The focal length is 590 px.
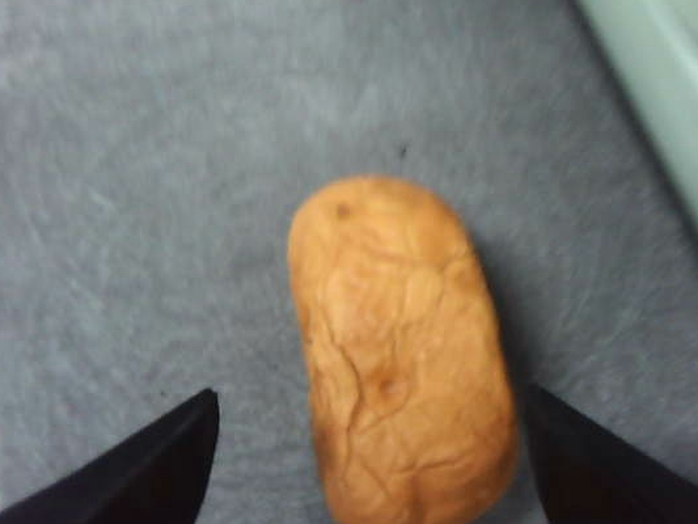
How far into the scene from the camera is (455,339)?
0.128 meters

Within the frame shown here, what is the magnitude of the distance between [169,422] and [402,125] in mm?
131

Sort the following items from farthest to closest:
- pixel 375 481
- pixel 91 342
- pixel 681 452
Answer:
pixel 91 342 > pixel 681 452 > pixel 375 481

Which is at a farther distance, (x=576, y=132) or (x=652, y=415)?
(x=576, y=132)

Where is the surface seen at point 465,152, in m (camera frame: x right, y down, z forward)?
(0.039, -0.037, 0.196)

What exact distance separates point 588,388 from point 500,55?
0.118 meters

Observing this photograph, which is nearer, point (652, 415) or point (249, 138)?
point (652, 415)

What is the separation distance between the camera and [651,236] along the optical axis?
0.599 ft

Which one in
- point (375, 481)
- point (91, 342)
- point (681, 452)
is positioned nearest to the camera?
point (375, 481)

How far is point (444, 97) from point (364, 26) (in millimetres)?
41

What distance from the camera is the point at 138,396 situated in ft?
0.574

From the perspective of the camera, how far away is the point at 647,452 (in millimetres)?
162

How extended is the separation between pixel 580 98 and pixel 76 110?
0.570 feet

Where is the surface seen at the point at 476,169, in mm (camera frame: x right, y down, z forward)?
(42, -31, 194)

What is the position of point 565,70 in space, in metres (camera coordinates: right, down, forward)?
(0.076, -0.067, 0.205)

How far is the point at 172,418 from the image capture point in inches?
4.21

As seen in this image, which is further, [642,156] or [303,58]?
[303,58]

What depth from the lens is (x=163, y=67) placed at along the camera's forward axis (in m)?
0.213

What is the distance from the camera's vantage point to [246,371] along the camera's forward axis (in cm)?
17.6

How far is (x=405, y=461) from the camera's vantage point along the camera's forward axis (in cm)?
12.1

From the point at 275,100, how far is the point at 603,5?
0.352ft

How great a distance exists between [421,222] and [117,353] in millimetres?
102

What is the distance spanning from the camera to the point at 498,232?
186 mm
